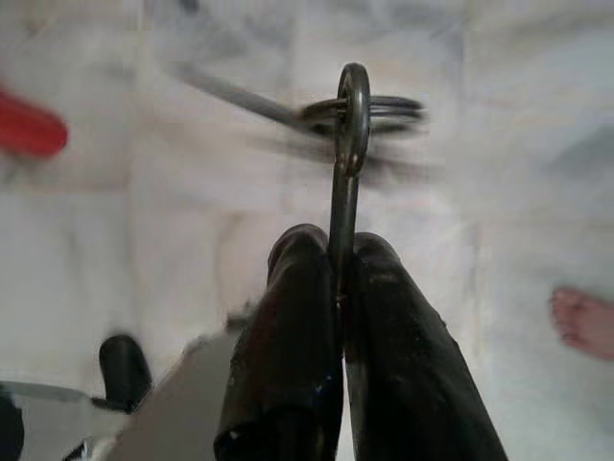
Of pixel 361,144 and pixel 190,323, the one sitting further away is pixel 190,323.
Pixel 457,261 has a depth from the camera of 637 millimeters.
Between pixel 548,284 and pixel 535,426, the distance is 235 millimeters.
Pixel 548,284 is at a depth of 625 millimeters.
Pixel 535,426 has a depth from the camera of 627 millimeters.
Measured from the camera, pixel 534,426 is 627 millimeters away.
